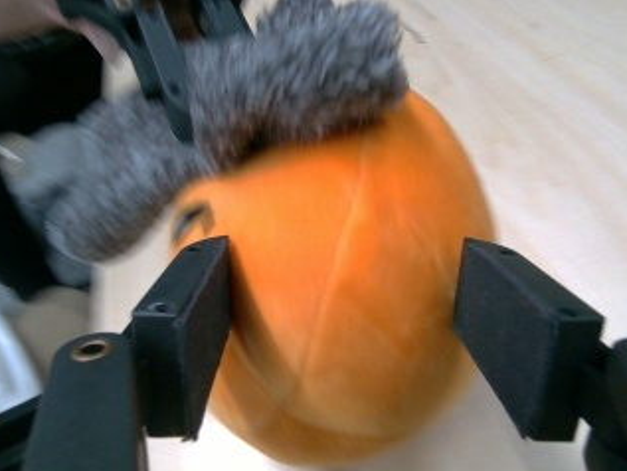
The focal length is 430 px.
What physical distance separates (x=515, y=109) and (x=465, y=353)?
217 millimetres

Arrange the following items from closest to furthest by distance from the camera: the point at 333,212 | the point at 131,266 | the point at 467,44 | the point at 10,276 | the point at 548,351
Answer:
1. the point at 548,351
2. the point at 333,212
3. the point at 131,266
4. the point at 467,44
5. the point at 10,276

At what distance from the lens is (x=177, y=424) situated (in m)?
0.07

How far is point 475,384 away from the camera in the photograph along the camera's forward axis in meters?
0.18

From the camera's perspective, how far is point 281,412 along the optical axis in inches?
3.71

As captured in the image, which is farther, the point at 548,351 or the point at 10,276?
the point at 10,276

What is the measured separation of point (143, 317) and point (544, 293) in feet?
0.22

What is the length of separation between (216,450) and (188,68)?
0.15 metres

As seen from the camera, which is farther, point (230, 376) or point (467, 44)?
point (467, 44)

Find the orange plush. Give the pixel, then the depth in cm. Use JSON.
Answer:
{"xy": [347, 244], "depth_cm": 8.9}

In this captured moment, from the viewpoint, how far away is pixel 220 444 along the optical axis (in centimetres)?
17.6

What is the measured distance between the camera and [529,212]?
0.739ft

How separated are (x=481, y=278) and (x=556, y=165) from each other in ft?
0.62

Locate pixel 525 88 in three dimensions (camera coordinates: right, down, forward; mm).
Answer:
(140, -98, 288)

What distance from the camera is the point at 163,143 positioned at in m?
0.14

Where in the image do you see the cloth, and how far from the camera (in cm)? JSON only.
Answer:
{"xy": [279, 88], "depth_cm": 11.0}

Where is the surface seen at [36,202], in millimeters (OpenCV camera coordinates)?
(-889, -105, 1349)

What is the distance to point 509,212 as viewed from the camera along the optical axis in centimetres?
22.7

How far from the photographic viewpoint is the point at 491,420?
0.17 m
